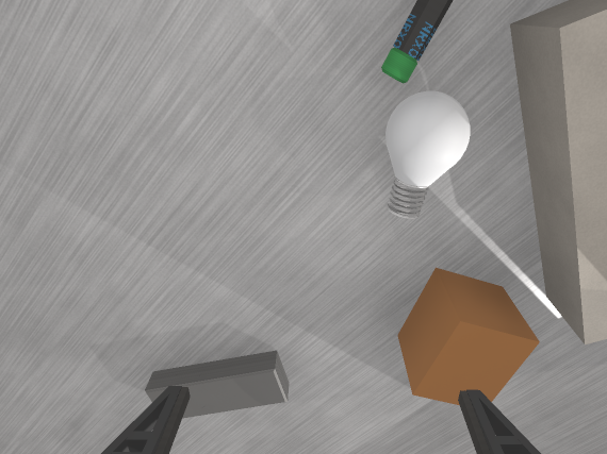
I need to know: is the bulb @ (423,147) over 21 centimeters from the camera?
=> no
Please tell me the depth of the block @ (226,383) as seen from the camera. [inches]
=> Maybe 8.4 inches.
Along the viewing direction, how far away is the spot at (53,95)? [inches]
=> Maybe 6.4 inches.
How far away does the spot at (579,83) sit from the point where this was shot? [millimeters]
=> I'd estimate 121 millimeters.
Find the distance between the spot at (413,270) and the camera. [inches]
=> Estimated at 7.7 inches.
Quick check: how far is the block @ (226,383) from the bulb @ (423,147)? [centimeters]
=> Around 15.5 centimeters.
